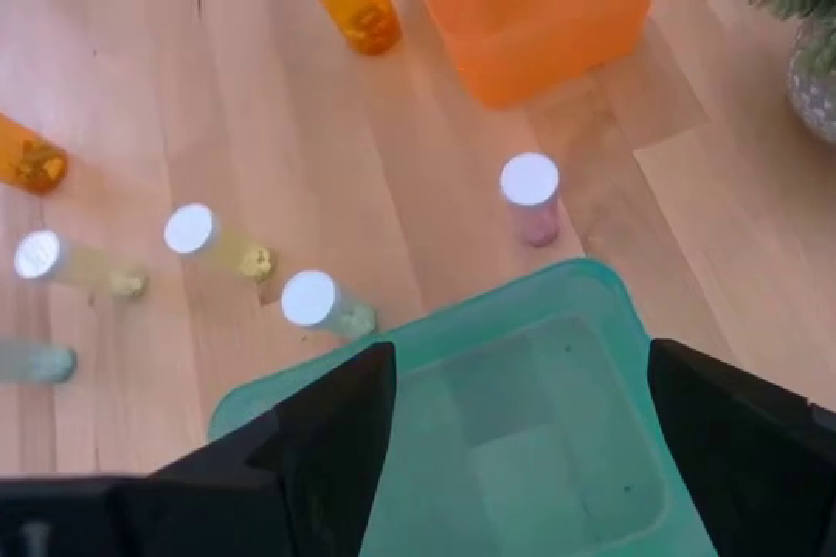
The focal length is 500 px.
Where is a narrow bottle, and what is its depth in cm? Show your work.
Pixel: (321, 307)
Opposite edges: (324, 329), (336, 281)
Size in the image = √((336 − 324)² + (329 − 281)²) = 49 px
Physical size ≈ 2.3 cm
Depth = focal length × physical size ÷ size in the image = 500 × 2.3 ÷ 49 = 23.5 cm
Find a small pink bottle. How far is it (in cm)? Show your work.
Pixel: (529, 179)
Opposite edges: (506, 199), (557, 199)
Size in the image = 557 − 506 = 51 px
Physical size ≈ 2.3 cm
Depth = focal length × physical size ÷ size in the image = 500 × 2.3 ÷ 51 = 22.5 cm
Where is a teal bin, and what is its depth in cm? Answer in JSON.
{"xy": [532, 473], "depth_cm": 25.0}
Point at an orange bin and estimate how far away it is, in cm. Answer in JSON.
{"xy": [521, 44], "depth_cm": 25.8}
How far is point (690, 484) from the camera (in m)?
0.090
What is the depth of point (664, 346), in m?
0.101
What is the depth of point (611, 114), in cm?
29.9
